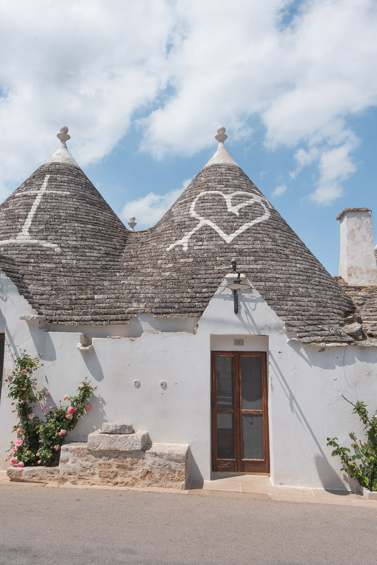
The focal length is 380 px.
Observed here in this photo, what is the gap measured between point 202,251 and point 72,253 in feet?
10.5

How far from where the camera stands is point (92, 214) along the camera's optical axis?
1050 cm

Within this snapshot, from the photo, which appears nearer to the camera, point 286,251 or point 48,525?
point 48,525

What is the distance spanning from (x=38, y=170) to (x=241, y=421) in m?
9.05

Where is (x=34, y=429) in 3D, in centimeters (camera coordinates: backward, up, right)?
(-643, -251, -262)

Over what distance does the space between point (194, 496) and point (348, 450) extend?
2.50 meters

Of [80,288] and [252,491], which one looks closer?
[252,491]

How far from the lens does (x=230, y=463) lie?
21.6 feet

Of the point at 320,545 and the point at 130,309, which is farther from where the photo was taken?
the point at 130,309

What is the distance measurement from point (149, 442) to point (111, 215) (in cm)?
696

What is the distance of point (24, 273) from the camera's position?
26.1 ft

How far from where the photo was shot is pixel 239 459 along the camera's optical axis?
657cm

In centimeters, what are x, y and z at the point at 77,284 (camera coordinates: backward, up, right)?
(-805, -5, -238)

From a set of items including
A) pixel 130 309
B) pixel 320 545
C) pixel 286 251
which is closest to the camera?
pixel 320 545

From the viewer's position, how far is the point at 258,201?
32.0ft

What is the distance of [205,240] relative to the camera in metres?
8.48

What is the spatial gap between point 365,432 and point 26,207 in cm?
922

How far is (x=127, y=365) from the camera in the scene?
6.51 meters

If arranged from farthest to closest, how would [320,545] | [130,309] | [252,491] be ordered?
[130,309], [252,491], [320,545]

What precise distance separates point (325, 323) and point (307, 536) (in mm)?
3428

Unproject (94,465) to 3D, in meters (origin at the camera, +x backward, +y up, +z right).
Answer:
(-5.91, -2.87, -1.48)

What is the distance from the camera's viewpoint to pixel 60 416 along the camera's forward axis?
6398 mm

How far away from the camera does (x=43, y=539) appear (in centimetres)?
413
